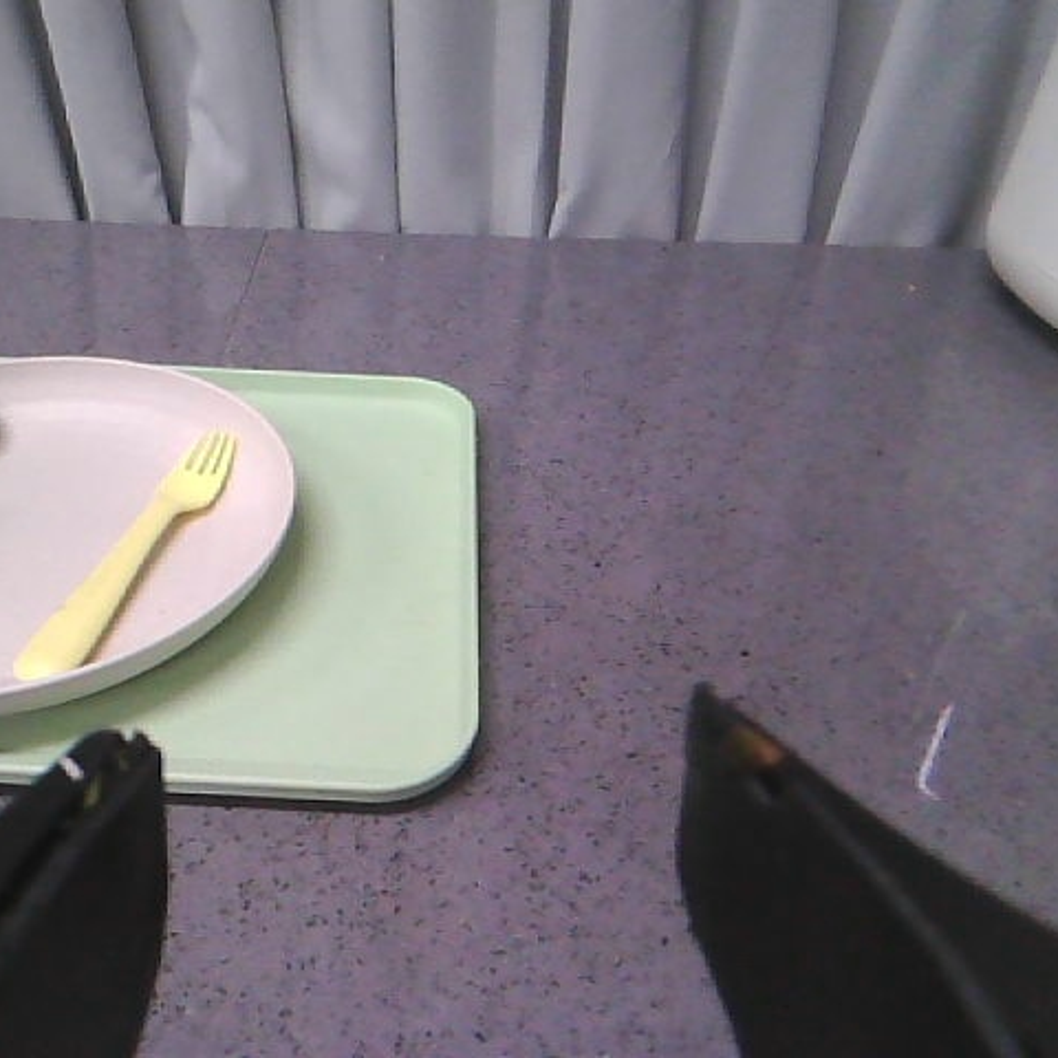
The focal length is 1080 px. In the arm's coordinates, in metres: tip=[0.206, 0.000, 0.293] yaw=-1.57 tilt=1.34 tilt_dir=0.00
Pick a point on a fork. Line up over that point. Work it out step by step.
Fork: at (126, 563)
Spot straight below the gripper: below the picture
Error right in the picture ~ -0.111 m
Error up in the picture ~ 0.257 m
Picture right, in the arm's axes = (cos(yaw), sin(yaw)) = (cos(-1.57), sin(-1.57)) = (0.001, -1.000)
Picture up, in the arm's axes = (-sin(yaw), cos(yaw)) = (1.000, 0.001)
Move = error right * picture right + error up * picture up = -0.111 * (0.001, -1.000) + 0.257 * (1.000, 0.001) = (0.257, 0.111) m
Goal = tip + move = (0.206, 0.000) + (0.257, 0.111) = (0.463, 0.111) m
Length of the move = sqrt(0.257**2 + 0.111**2) = 0.280 m
Lined up to begin with (within 0.02 m)? 0.280 >= 0.02, so no
